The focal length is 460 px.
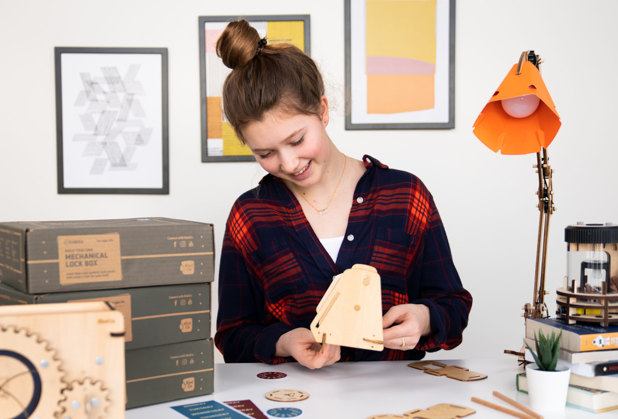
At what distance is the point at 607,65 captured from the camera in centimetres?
202

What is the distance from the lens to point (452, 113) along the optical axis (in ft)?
6.63

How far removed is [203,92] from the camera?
2020 mm

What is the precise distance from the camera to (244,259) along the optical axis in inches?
52.5

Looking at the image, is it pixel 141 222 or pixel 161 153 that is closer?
pixel 141 222

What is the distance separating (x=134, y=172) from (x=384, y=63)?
1194 mm

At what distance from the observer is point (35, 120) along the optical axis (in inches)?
79.9

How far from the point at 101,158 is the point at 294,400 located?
5.24 feet

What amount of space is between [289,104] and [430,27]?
3.78 feet

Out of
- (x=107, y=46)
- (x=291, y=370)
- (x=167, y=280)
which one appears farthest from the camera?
(x=107, y=46)

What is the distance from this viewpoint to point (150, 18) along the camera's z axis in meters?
2.01

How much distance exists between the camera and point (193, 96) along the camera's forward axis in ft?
6.68

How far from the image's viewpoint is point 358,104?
79.8 inches

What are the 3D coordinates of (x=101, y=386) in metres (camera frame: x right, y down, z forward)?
(-0.27, 0.23, 0.59)

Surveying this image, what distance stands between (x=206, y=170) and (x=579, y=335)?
161 cm

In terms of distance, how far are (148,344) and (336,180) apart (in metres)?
0.74

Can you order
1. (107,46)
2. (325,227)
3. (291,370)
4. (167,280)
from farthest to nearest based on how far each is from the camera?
(107,46) → (325,227) → (291,370) → (167,280)

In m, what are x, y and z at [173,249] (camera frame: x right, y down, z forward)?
(-0.24, 0.07, 0.83)

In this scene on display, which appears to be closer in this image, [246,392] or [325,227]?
[246,392]

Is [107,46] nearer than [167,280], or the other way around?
[167,280]

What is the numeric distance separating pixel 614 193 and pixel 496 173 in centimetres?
52

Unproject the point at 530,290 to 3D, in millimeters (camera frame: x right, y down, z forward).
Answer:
(987, 359, 2059)

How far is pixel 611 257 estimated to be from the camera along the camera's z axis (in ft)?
2.88
